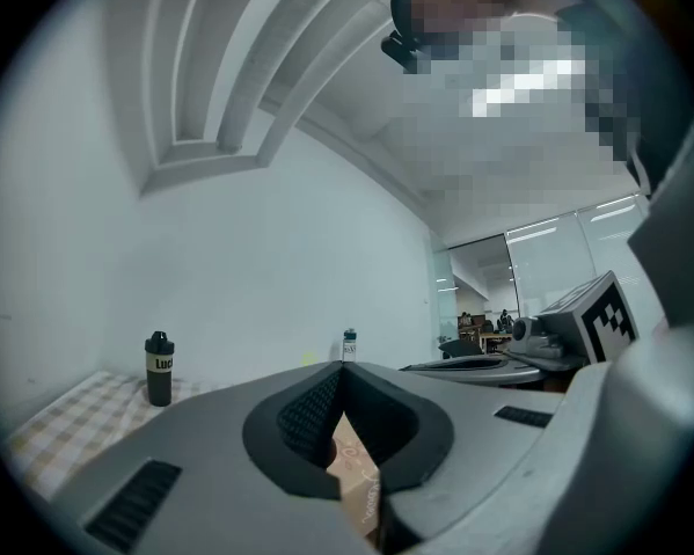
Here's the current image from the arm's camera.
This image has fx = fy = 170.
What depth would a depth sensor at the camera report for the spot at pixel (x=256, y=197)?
Roughly 80.8 cm from the viewpoint.

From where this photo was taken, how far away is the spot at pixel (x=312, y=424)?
It's about 7.1 cm away.

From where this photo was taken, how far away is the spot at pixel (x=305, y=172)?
About 104.8 cm from the camera.

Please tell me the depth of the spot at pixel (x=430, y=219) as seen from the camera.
Its depth is about 273.1 cm.

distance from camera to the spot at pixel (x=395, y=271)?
Maybe 149.8 cm.

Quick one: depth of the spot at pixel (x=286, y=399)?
Its depth is about 6.2 cm.

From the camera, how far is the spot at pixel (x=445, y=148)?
Roughly 192.2 cm from the viewpoint.

